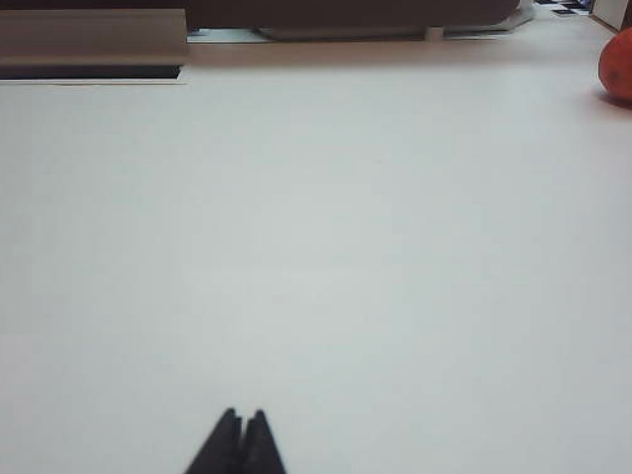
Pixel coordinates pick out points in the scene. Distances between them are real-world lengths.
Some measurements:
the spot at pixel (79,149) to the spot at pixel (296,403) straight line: 13.0 inches.
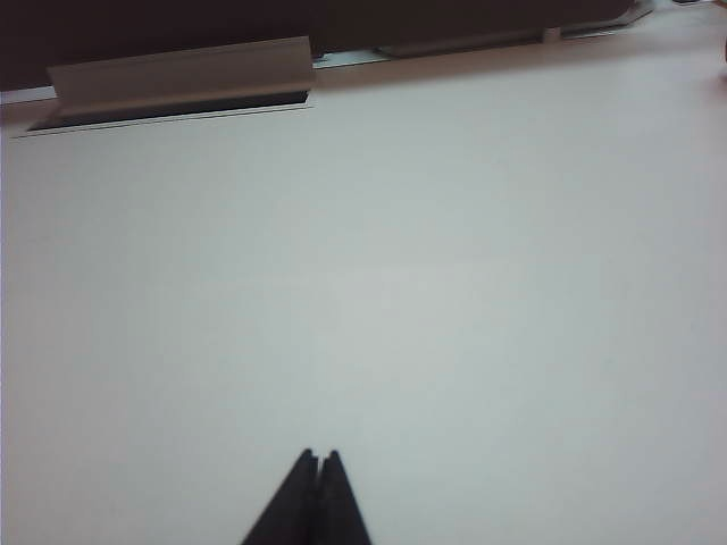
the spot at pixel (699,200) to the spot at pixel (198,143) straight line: 18.7 inches.
